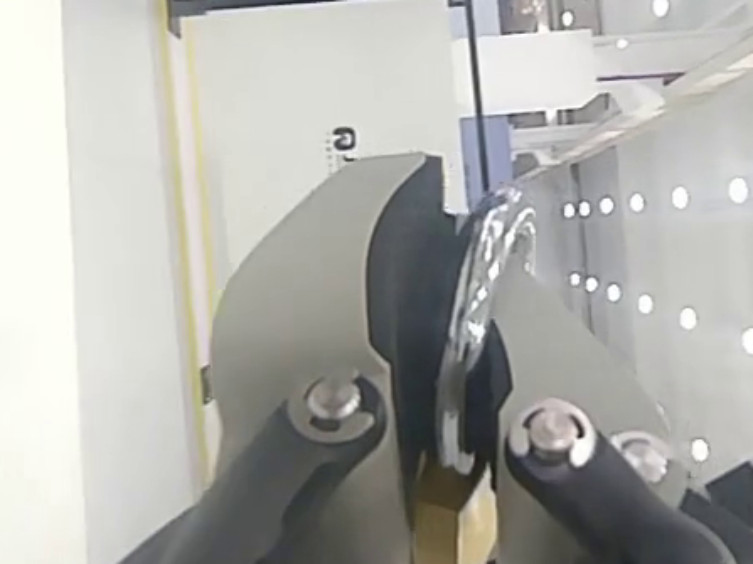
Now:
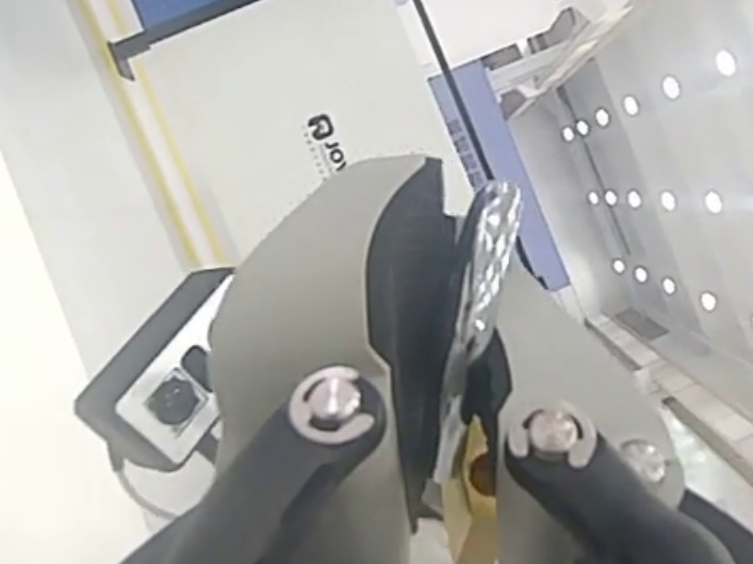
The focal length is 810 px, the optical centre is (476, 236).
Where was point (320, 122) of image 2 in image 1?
[345, 133]
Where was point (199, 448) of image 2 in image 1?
hidden
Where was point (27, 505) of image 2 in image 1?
out of view
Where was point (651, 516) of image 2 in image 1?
on the gripper
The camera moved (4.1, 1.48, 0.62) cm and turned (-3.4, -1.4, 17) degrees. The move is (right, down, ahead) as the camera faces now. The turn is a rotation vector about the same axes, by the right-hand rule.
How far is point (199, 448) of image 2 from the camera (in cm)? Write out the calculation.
Same point in image 1: hidden, so can't triangulate
Depth by eye: about 26.0 cm
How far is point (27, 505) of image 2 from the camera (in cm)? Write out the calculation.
Same point in image 1: out of view, so can't triangulate
Depth by eye: about 48.7 cm
